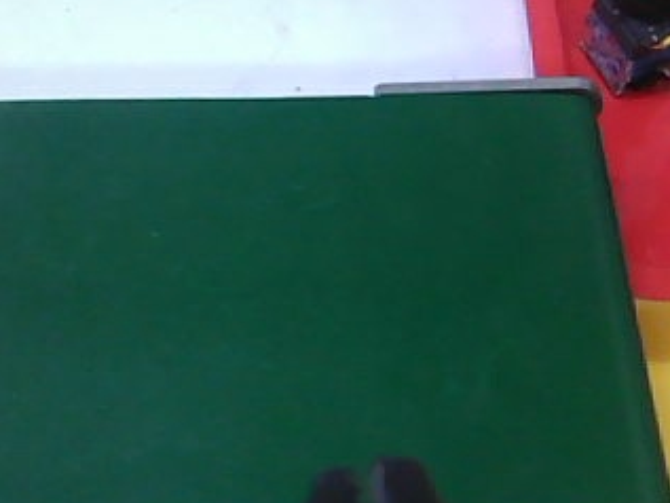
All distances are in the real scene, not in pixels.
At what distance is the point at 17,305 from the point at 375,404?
11.3 cm

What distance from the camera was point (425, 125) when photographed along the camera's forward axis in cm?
35.4

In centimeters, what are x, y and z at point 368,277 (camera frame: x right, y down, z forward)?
(1.1, 0.8, 32.7)

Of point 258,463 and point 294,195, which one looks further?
point 294,195

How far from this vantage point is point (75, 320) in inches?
12.52

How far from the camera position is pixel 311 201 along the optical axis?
13.39 inches

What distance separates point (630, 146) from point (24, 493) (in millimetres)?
276

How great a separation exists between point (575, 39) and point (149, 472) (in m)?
0.28

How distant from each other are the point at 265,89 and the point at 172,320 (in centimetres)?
15.9

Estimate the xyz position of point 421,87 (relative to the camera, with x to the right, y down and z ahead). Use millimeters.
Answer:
(30, -57, 362)

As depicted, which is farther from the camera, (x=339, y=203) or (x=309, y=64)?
(x=309, y=64)

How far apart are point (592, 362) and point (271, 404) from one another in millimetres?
97

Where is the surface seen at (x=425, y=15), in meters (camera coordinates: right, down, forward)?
(0.041, -0.107, 0.472)

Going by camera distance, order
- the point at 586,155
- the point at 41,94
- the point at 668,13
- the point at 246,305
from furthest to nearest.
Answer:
the point at 41,94, the point at 668,13, the point at 586,155, the point at 246,305

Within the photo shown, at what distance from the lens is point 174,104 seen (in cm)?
35.7

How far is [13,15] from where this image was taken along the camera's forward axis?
46.7 centimetres

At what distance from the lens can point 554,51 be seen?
420 mm

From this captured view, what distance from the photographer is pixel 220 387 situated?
30.8cm

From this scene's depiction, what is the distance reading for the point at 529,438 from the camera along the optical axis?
0.987ft

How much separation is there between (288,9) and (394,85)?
0.13 metres

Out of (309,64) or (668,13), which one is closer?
(668,13)

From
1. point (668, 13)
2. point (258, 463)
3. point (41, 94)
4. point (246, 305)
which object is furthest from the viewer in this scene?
point (41, 94)

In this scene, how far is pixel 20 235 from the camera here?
332 millimetres
